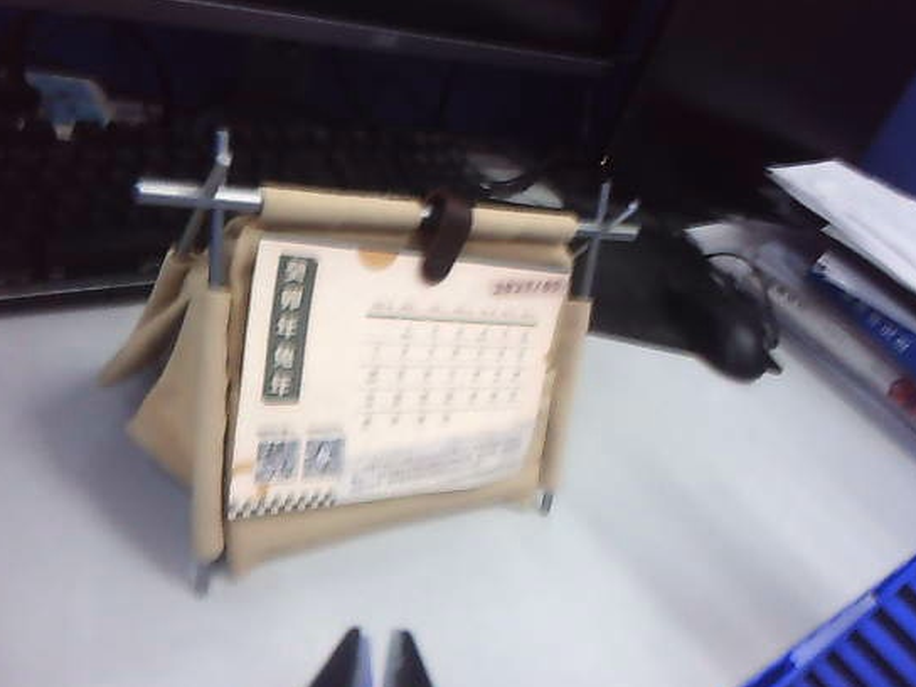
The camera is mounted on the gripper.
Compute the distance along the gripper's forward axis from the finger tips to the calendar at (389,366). 22.1 cm
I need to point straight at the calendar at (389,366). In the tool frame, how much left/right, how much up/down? left: 2.1 cm, down: 9.4 cm
